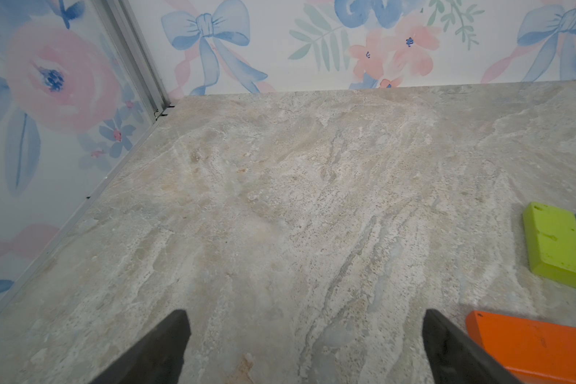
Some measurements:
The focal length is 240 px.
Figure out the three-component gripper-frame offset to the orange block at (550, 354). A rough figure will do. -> Head 138 mm right, 56 mm down and 19 mm forward.
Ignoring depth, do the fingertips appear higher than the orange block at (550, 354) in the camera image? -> Yes.
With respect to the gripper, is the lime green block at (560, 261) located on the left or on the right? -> The lime green block at (560, 261)? right.
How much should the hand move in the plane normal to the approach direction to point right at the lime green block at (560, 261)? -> The in-plane displacement from the gripper axis to the lime green block at (560, 261) amounts to 179 mm right and 38 mm down.
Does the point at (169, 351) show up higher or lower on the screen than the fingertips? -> In the shot, the point at (169, 351) appears lower than the fingertips.
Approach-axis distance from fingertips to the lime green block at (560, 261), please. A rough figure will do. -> 67 mm or so.
